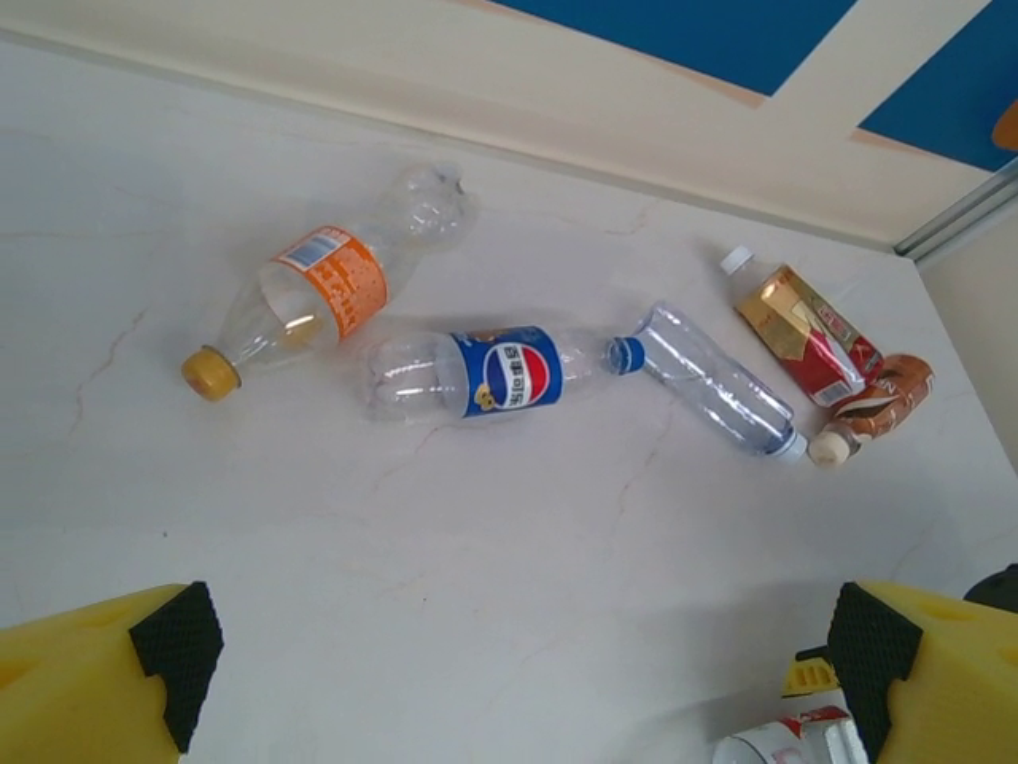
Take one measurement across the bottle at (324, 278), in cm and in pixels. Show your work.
True span ≈ 6.6 cm
Endpoints: (299, 240), (356, 326)
Span in pixels = √((356 − 299)² + (326 − 240)²) = 103 px
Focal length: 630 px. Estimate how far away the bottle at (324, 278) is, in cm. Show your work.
Depth = focal length × true span ÷ span in pixels = 630 × 6.6 ÷ 103 = 40.4 cm
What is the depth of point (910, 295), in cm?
81.2
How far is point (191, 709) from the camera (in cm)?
8.9
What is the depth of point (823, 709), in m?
0.44
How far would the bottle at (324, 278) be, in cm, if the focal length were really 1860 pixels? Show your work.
Depth = focal length × true span ÷ span in pixels = 1860 × 6.6 ÷ 103 = 119.2 cm
